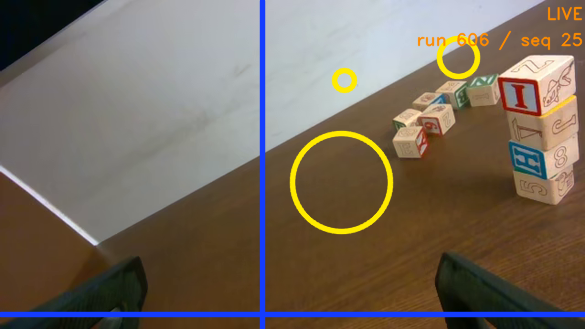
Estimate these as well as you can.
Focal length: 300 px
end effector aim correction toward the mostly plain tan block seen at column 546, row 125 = 0.183 m right / 0.005 m up
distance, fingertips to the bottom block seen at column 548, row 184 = 0.257 m
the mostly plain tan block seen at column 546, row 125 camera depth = 0.211 m
